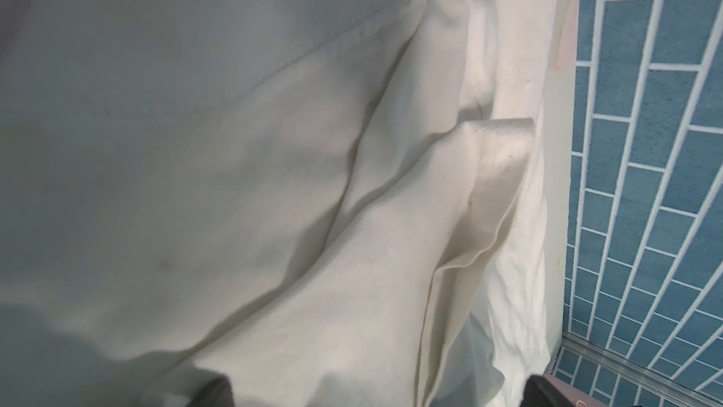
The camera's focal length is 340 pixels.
Is the separation between the cloth seen at [226, 180] and the tool tip below 10 centimeters?
A) No B) Yes
B
